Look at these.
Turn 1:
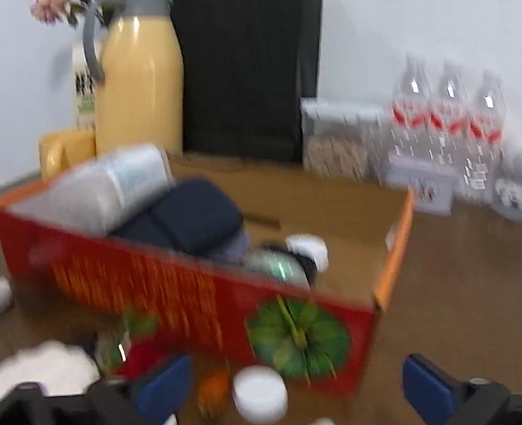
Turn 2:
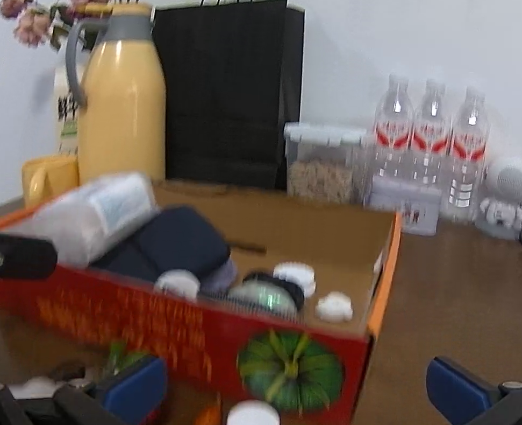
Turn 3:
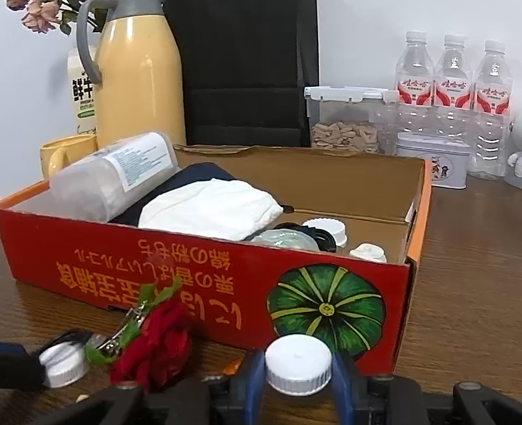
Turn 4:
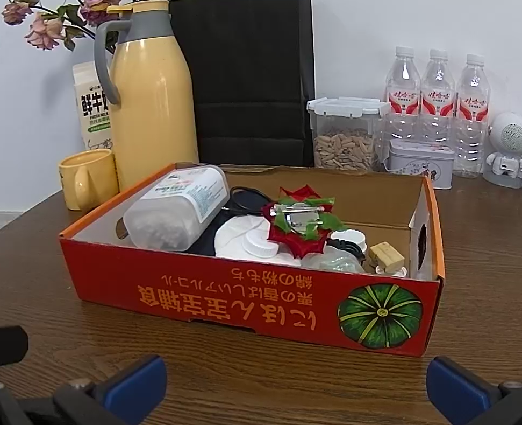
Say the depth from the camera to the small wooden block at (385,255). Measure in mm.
365
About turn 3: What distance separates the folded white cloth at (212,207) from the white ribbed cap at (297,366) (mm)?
160
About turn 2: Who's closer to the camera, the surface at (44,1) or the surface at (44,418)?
surface at (44,418)
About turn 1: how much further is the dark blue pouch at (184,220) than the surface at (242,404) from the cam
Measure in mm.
118
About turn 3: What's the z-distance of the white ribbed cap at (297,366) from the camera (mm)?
133
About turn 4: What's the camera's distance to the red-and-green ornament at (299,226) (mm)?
320
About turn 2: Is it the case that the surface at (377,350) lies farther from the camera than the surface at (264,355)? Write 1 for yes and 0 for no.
1
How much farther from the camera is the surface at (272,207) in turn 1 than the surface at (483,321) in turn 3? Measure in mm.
213
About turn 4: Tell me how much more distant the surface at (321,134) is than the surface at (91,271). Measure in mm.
297
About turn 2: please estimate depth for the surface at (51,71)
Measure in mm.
859
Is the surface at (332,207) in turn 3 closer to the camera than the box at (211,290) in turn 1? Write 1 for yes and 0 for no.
0
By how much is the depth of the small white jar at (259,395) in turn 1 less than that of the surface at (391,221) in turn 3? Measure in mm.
183
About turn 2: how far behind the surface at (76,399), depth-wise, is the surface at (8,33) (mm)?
806
